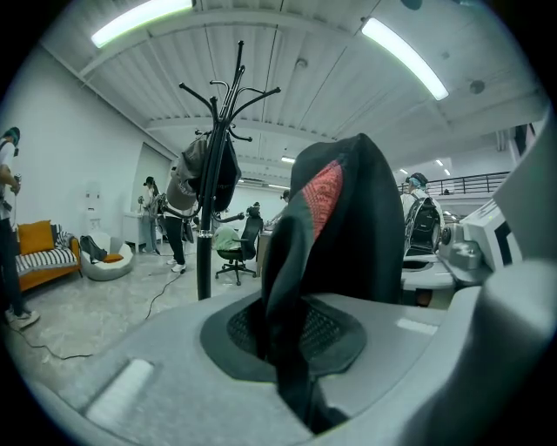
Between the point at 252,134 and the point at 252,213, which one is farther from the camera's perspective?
the point at 252,134

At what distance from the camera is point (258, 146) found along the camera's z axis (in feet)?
10.875

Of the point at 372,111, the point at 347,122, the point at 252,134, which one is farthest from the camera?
the point at 252,134

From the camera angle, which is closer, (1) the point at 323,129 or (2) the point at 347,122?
(2) the point at 347,122

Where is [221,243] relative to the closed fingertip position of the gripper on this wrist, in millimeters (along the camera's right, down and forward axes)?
(-902, 312, 1872)

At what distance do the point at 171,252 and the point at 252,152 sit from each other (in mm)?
3495

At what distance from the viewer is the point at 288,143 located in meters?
3.007

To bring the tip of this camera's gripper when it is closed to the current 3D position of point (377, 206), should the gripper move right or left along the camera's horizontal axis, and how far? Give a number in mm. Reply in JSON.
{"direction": "right", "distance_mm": 78}

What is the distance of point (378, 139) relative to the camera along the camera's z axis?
2.180 meters

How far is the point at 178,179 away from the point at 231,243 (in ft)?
5.772

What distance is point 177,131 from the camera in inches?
94.32

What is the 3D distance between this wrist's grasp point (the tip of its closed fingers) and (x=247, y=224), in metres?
2.292

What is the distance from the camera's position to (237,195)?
166.36 inches

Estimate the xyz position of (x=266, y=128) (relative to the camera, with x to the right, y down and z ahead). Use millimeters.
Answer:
(-218, -1843, 2312)

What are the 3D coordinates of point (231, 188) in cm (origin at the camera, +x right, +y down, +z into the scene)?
(-16.8, -11.5, 45.2)

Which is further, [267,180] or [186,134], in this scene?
[267,180]

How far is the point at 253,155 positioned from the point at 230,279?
11.683 feet

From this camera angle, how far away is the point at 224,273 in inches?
85.98

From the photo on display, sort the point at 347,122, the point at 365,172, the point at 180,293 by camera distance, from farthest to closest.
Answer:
1. the point at 347,122
2. the point at 180,293
3. the point at 365,172

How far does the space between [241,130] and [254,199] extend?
222.2 cm

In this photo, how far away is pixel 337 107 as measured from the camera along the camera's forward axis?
166.5 cm

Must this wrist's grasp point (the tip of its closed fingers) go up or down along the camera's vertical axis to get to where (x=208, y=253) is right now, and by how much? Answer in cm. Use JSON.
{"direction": "down", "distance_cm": 5.9}

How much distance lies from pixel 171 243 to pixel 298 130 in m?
3.339

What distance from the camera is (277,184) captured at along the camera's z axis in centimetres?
438.6

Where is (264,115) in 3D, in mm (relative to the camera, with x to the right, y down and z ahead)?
(-257, -2000, 2101)

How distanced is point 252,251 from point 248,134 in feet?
8.649

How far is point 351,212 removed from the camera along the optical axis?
0.329ft
